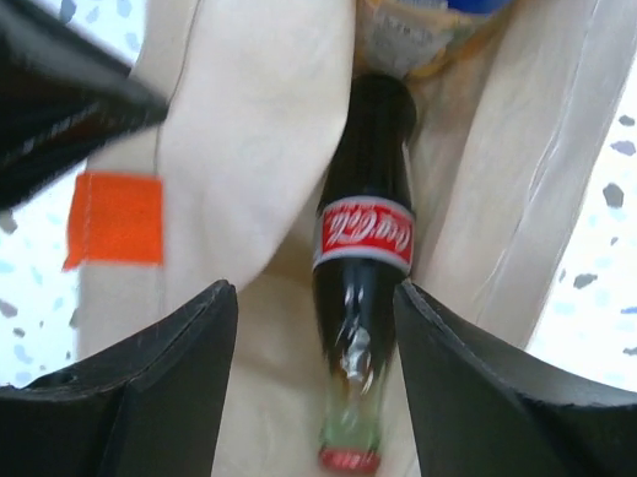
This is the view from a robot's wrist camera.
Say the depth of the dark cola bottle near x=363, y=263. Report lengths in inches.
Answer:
10.0 inches
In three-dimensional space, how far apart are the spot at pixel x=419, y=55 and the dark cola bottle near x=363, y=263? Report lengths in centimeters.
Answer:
11.7 centimeters
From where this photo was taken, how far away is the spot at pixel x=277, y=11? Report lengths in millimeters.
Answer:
201 millimeters
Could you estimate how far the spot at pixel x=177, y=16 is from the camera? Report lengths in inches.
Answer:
7.0 inches
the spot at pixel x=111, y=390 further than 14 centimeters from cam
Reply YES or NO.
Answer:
NO
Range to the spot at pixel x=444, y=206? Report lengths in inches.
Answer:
10.8 inches
